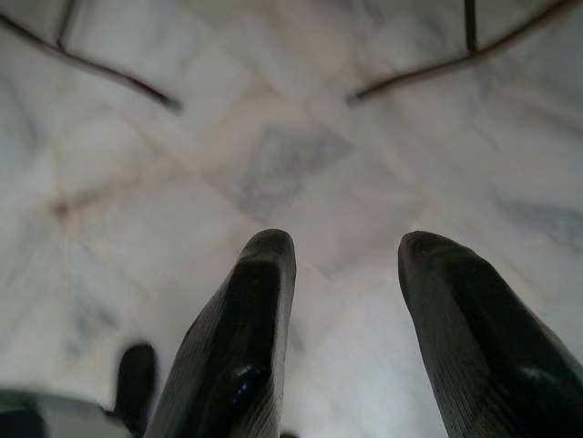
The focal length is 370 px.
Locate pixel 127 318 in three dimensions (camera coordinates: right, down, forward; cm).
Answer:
(-29.5, 18.4, 66.0)

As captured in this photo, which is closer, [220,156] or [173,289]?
[173,289]

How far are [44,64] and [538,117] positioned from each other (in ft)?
3.818

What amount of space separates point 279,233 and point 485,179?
2.731 ft

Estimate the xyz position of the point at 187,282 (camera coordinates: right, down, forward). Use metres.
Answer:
(-0.192, 0.122, 0.676)

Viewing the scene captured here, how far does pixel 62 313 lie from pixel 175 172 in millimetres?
340

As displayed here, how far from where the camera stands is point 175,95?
832mm

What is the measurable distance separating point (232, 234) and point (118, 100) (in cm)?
43.0

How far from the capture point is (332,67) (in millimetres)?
843

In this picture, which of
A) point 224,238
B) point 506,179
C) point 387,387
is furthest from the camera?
point 506,179

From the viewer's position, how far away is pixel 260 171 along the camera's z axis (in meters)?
0.764

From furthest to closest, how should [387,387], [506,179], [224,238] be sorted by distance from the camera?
1. [506,179]
2. [224,238]
3. [387,387]

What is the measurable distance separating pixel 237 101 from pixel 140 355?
0.550 meters

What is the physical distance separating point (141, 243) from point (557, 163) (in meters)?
0.910

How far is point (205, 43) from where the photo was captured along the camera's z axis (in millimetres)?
867

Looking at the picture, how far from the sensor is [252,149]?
786 mm

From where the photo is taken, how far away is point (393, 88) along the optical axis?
0.831m

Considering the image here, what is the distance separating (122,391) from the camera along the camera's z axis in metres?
0.601

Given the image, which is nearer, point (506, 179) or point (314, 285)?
point (314, 285)

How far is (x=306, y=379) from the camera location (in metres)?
0.627

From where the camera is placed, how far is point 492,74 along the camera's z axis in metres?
0.851

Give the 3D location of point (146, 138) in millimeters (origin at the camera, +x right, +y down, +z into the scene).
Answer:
(-321, -171, 808)
